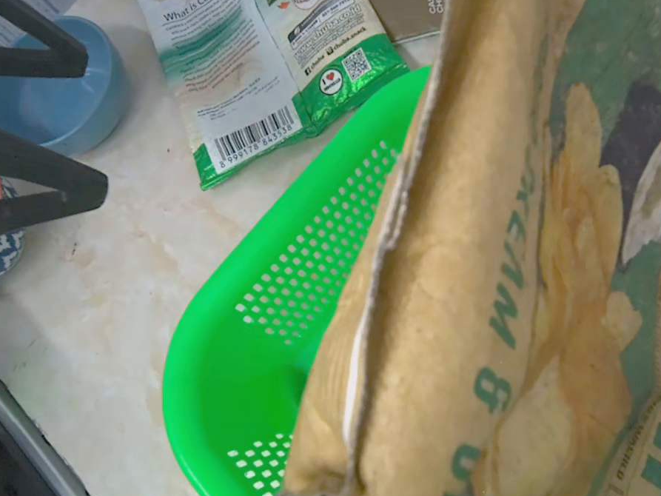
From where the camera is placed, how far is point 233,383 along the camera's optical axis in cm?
29.7

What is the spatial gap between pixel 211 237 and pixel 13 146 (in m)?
0.21

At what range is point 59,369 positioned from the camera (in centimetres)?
41.5

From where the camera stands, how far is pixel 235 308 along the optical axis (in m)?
0.29

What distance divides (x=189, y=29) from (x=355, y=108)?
171 millimetres

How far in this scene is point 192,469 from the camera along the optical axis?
26.2 cm

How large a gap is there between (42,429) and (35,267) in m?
0.12

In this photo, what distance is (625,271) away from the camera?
0.483 feet

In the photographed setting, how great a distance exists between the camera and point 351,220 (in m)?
0.31

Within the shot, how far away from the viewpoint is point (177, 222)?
422mm

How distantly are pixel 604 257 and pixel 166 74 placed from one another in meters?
0.41

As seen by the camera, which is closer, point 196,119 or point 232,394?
point 232,394

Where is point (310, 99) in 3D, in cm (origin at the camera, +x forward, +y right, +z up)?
(40.0, -1.3, 10.8)

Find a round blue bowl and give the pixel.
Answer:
[60, 92]

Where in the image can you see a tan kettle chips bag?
(622, 284)

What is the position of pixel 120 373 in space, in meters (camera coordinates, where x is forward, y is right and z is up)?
(0.401, -0.154, -0.089)

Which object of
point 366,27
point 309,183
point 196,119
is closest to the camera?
point 309,183

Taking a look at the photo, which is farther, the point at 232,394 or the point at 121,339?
the point at 121,339

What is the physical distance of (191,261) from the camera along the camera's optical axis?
0.41 meters
